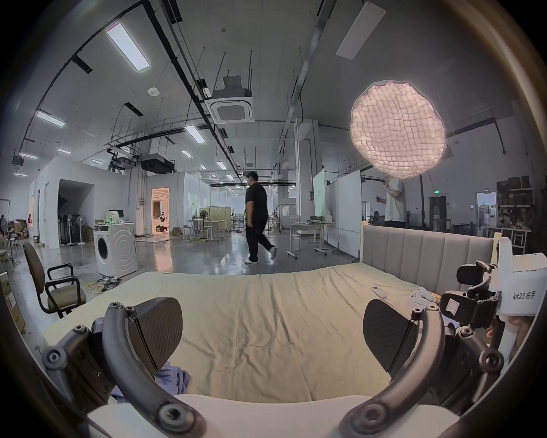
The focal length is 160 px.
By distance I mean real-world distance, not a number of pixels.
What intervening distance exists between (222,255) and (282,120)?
232.81 inches

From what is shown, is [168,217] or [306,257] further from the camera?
[168,217]

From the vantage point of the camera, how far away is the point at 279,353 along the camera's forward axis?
43.0 cm

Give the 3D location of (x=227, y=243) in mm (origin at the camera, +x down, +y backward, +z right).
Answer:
(793, -5216, -1551)

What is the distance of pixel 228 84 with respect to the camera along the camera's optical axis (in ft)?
12.524

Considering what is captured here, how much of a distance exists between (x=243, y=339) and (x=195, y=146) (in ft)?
26.005

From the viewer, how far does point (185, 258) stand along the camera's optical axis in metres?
3.344

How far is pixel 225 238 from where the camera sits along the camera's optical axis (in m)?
6.027

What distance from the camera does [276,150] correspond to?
7.679 metres

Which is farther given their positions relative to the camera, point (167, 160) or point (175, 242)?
point (167, 160)

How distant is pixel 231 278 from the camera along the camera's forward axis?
113.1 cm

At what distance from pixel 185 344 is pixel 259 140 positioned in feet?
26.786

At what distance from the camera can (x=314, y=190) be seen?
4.923m

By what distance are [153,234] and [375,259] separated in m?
8.003

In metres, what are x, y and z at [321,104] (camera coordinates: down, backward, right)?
(-4.348, -4.948, 1.790)

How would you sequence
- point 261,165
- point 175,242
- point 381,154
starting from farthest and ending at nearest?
1. point 261,165
2. point 175,242
3. point 381,154

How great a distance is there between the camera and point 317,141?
6.395m

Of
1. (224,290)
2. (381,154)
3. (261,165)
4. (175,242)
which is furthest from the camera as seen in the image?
(261,165)

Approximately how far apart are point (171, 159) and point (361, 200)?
7752 millimetres

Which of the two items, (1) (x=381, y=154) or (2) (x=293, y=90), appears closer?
(1) (x=381, y=154)

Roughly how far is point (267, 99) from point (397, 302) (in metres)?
6.427

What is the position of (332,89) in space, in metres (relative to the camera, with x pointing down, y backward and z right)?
(-4.291, -3.975, 1.927)

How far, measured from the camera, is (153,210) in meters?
6.307
